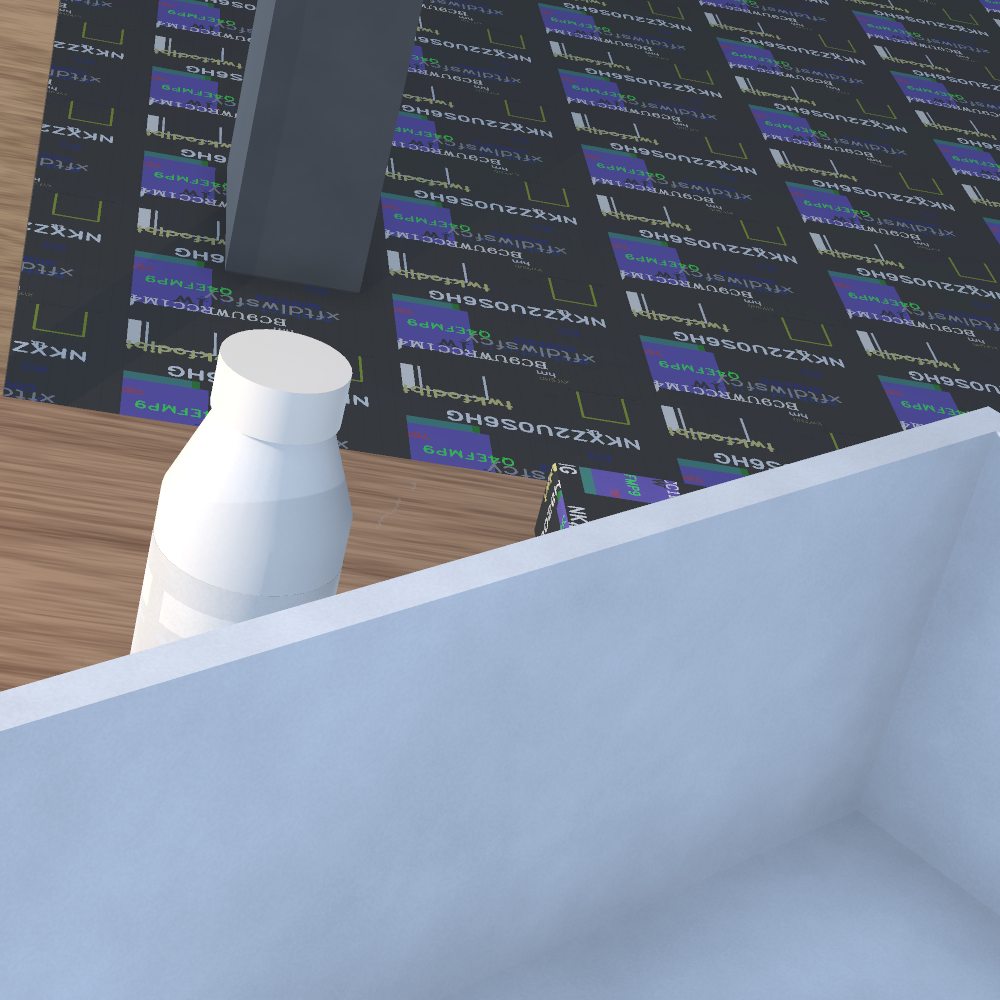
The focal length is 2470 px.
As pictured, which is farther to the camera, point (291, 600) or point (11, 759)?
point (291, 600)

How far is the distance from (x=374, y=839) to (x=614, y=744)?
0.235 feet

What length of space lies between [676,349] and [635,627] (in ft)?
6.582

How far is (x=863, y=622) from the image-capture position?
607 mm

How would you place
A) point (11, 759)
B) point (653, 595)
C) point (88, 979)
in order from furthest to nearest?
1. point (653, 595)
2. point (88, 979)
3. point (11, 759)

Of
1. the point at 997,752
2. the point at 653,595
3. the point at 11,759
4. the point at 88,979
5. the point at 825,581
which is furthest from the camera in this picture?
the point at 997,752

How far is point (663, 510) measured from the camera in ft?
1.738

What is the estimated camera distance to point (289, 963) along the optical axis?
1.661 feet

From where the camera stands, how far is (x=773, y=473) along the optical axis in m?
0.557

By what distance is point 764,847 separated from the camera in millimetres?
632

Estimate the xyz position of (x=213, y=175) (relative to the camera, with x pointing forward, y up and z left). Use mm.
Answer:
(2646, 347, 307)

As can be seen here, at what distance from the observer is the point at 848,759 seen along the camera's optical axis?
0.640 metres

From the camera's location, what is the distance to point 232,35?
9.963ft

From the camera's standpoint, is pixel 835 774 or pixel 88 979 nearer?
pixel 88 979

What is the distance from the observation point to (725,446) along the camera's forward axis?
2.358 metres

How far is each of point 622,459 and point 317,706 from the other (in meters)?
1.825

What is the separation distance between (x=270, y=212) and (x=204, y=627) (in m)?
1.882

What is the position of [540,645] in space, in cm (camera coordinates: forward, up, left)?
(51.1, -3.0, -0.8)

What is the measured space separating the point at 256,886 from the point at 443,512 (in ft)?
0.936

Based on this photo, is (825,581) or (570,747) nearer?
(570,747)

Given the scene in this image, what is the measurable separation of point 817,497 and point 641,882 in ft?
0.348

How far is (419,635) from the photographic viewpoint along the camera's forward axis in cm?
47.9

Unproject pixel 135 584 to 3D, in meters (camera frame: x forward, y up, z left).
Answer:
(0.684, -0.023, 0.101)
